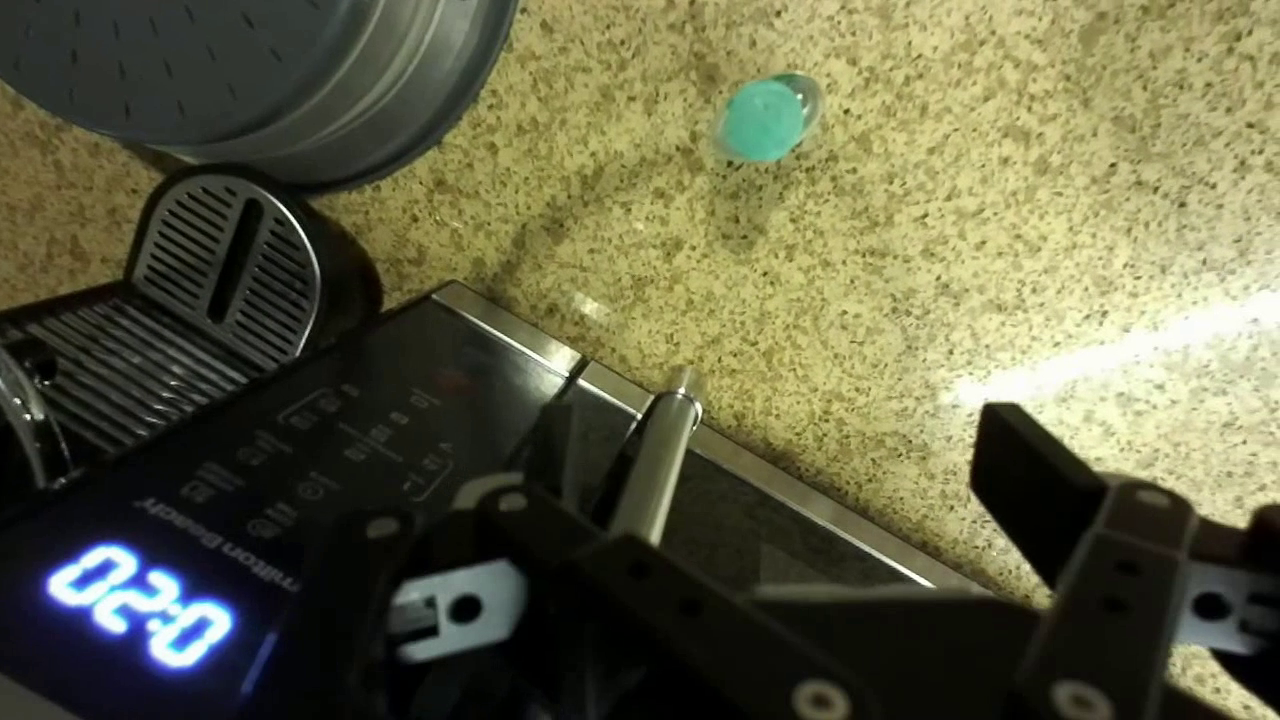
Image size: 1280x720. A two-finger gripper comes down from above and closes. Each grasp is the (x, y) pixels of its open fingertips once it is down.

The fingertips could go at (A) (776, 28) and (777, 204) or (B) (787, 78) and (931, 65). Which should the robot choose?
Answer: A

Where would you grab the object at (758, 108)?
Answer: [[698, 121], [832, 119]]

